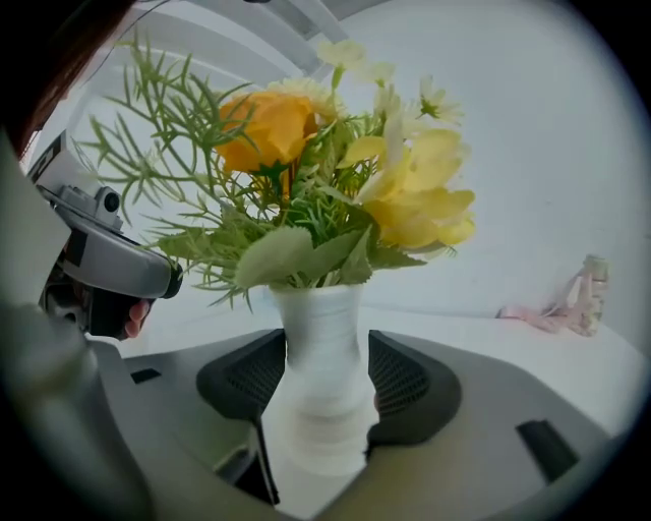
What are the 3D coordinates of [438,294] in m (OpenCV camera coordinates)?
(0.325, 0.106, 0.379)

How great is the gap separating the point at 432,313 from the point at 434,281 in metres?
0.101

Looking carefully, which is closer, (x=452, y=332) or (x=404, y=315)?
(x=452, y=332)

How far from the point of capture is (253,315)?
0.476 metres

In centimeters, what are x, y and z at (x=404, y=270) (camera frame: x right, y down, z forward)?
(23.7, 3.8, 43.5)

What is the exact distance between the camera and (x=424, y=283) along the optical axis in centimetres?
40.2

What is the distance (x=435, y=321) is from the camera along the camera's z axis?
1.163 ft

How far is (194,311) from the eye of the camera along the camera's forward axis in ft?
1.345

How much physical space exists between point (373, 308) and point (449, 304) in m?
0.235

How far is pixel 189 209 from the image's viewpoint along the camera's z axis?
39.9cm

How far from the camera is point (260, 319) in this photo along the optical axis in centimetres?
45.3

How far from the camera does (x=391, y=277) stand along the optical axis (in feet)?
1.508

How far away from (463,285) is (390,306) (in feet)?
0.753

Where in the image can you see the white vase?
(321, 327)

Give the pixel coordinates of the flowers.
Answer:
(327, 193)

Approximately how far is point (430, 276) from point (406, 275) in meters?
0.071

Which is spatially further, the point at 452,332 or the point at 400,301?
the point at 400,301

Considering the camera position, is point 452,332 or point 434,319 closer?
point 452,332

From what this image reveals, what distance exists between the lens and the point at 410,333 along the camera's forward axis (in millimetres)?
325
